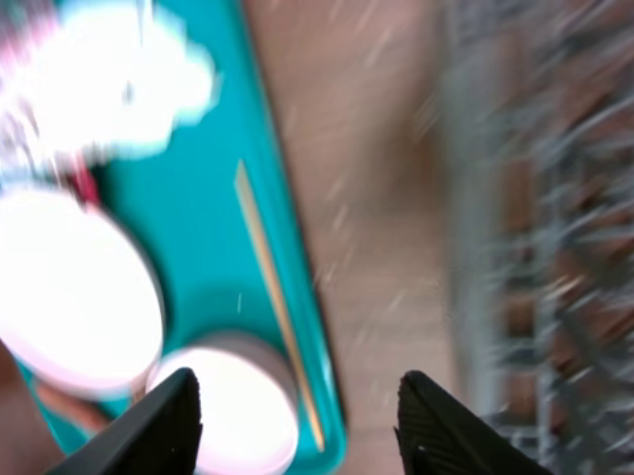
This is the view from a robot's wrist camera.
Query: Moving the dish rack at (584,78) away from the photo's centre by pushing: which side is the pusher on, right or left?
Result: left
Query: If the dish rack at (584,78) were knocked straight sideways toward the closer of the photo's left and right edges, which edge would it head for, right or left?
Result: right
